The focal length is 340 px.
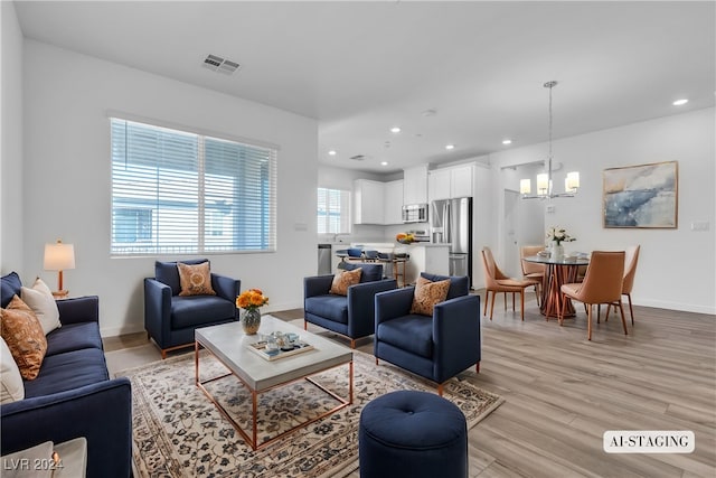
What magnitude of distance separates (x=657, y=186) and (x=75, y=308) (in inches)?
286

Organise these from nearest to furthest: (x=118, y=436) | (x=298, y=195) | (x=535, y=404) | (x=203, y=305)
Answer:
(x=118, y=436)
(x=535, y=404)
(x=203, y=305)
(x=298, y=195)

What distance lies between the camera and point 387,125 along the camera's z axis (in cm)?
546

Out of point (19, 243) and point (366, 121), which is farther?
point (366, 121)

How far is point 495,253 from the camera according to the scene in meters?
7.12

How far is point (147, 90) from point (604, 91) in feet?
17.7

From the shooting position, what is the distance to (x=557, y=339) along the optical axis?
3613mm

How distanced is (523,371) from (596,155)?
461cm

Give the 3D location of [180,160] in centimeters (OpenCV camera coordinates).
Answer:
(-215, -95, 409)

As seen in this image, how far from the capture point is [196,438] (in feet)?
6.14

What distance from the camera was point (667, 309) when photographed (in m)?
4.98

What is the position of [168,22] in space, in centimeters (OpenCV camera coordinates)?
(-163, -186, 290)

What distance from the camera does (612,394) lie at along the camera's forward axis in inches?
93.8

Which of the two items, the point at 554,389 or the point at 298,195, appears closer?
the point at 554,389

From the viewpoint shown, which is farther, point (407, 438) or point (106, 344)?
point (106, 344)

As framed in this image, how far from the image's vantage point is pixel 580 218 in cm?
584

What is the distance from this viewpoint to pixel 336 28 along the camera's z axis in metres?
2.95

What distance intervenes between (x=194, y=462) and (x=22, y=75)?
3.78 m

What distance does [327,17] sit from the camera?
280cm

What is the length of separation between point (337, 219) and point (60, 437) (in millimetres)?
7478

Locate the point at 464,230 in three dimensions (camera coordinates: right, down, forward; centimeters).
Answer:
(222, -19, 698)

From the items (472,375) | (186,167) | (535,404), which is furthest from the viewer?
(186,167)

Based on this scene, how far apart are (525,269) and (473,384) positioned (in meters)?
3.44
